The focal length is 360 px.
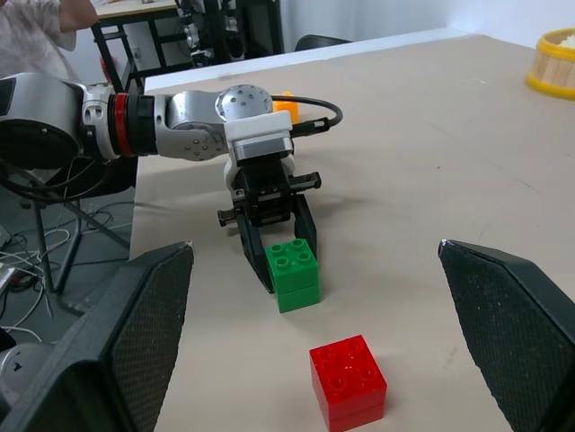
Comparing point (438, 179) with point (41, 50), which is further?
point (41, 50)

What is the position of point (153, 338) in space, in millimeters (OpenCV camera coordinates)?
(-26, 25, 71)

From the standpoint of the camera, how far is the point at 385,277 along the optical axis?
270mm

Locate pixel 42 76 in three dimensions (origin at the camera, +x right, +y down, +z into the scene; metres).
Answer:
(-0.196, -0.113, 0.288)

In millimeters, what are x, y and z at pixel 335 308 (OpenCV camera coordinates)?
(37, 66, 254)

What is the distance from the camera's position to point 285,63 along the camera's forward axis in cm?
78.9

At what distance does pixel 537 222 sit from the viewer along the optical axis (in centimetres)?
29.9

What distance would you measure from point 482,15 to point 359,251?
803mm

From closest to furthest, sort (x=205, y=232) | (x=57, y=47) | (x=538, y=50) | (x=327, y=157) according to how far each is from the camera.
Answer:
1. (x=205, y=232)
2. (x=327, y=157)
3. (x=538, y=50)
4. (x=57, y=47)

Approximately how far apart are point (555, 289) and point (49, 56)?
3.947 ft

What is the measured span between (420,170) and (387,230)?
111mm

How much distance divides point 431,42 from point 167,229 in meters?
0.759

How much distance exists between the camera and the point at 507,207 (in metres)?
0.320

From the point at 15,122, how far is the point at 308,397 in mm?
289

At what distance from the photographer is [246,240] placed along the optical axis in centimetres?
28.0

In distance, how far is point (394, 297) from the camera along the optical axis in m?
0.255

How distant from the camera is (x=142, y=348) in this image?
66mm

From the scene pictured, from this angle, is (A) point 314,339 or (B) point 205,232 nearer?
(A) point 314,339

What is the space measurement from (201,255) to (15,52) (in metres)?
0.981

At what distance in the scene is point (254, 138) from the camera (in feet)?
0.800

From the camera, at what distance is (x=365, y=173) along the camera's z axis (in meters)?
0.390

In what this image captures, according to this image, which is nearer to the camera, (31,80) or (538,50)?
(31,80)

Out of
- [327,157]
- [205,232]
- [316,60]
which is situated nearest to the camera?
[205,232]
